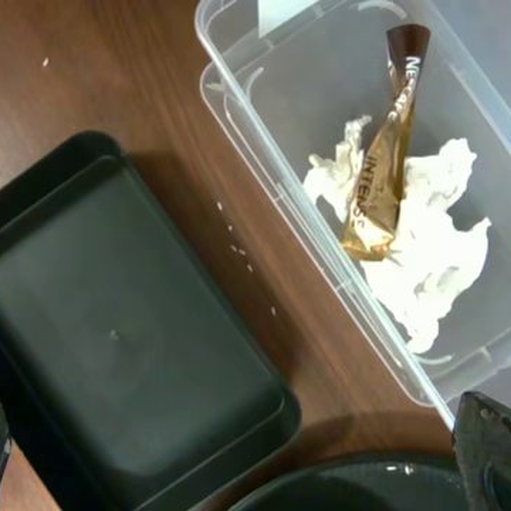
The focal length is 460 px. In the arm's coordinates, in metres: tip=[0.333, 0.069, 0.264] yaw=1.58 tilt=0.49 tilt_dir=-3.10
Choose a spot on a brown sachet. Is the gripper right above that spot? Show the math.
Brown sachet: pixel (368, 236)
Where the gripper would land: (240, 312)
Offset right in the image ≈ 0.093 m
Offset up in the image ≈ 0.059 m
Image right, in the arm's axes = (cos(yaw), sin(yaw)) = (cos(1.58), sin(1.58)) = (-0.009, 1.000)
Image up, in the arm's axes = (-sin(yaw), cos(yaw)) = (-1.000, -0.009)
Move = offset right × image right + offset up × image up = 0.093 × (-0.009, 1.000) + 0.059 × (-1.000, -0.009) = (-0.060, 0.092) m
Goal = tip + move = (0.333, 0.069) + (-0.060, 0.092) = (0.273, 0.161) m
Distance to move = √((-0.060)² + 0.092²) = 0.110 m
Lined up (within 0.02 m)? 0.110 ≥ 0.02, so no
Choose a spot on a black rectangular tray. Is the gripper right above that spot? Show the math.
Black rectangular tray: pixel (97, 334)
Where the gripper would land: (240, 312)
Offset right in the image ≈ -0.114 m
Offset up in the image ≈ -0.019 m
Image right, in the arm's axes = (cos(yaw), sin(yaw)) = (cos(1.58), sin(1.58)) = (-0.009, 1.000)
Image up, in the arm's axes = (-sin(yaw), cos(yaw)) = (-1.000, -0.009)
Move = offset right × image right + offset up × image up = -0.114 × (-0.009, 1.000) + (-0.019) × (-1.000, -0.009) = (0.020, -0.114) m
Goal = tip + move = (0.333, 0.069) + (0.020, -0.114) = (0.353, -0.045) m
Distance to move = √(0.020² + (-0.114)²) = 0.116 m
Lined up (within 0.02 m)? 0.116 ≥ 0.02, so no
